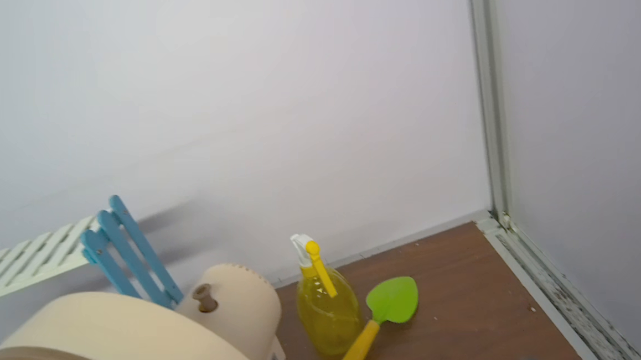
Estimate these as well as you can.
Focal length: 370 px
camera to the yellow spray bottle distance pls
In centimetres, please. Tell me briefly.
Depth: 50.3 cm.
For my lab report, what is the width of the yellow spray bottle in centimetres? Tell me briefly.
Just about 7.5 cm.
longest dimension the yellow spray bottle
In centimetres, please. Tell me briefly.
Around 16.8 cm, longest side.
